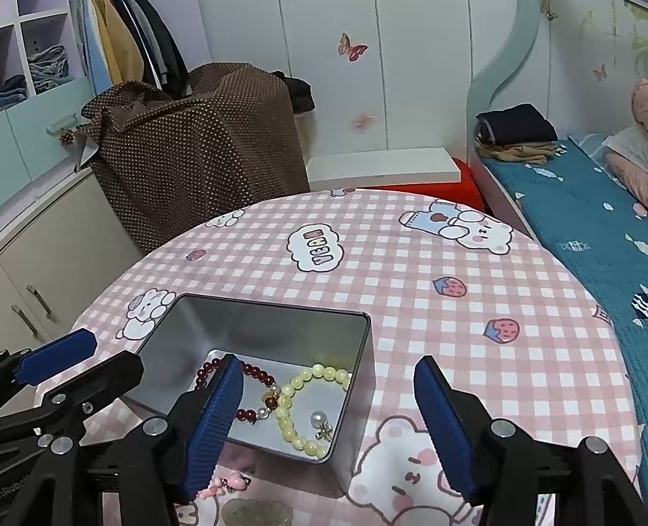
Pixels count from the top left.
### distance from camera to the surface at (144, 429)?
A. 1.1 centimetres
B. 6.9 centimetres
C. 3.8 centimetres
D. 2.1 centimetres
B

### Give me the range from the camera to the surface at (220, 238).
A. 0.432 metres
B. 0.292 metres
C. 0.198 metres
A

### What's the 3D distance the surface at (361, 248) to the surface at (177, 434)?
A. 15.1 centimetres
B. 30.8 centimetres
B

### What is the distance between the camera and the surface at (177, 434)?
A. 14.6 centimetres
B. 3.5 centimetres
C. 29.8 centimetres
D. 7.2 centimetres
D

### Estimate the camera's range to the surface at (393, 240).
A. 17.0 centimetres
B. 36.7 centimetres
B

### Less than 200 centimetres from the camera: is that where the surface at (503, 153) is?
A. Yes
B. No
A

